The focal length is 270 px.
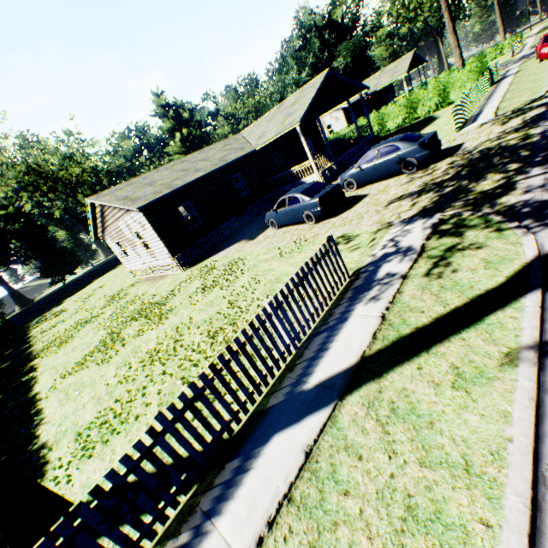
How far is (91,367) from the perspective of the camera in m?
10.5

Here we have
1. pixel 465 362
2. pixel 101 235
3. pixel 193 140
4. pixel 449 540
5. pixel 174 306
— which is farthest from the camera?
pixel 193 140

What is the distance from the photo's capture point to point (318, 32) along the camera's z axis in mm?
53844

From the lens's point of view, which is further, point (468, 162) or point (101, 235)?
point (101, 235)

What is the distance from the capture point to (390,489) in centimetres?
288

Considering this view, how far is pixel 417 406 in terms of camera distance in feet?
11.4

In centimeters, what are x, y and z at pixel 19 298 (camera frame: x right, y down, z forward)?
(-6734, 645, 7244)

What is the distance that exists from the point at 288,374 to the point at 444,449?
262cm

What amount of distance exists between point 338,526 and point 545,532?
5.67 ft

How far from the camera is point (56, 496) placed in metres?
4.50

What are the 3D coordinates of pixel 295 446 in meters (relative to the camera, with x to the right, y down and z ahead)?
(0.30, 2.38, 3.79)

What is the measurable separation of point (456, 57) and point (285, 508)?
33.5 m

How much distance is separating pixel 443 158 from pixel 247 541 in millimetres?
14342

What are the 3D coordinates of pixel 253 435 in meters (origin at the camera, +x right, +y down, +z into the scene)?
(-0.31, 2.51, 4.27)

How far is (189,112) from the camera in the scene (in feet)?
211

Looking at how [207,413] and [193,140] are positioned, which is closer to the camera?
[207,413]

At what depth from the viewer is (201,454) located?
163 inches

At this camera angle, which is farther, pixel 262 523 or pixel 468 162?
pixel 468 162

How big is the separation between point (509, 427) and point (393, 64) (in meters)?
54.6

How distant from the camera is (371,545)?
258 cm

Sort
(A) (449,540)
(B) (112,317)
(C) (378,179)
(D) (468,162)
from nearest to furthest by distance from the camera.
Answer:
(A) (449,540) → (D) (468,162) → (C) (378,179) → (B) (112,317)

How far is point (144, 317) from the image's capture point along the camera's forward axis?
42.5ft

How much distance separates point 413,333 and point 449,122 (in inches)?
782
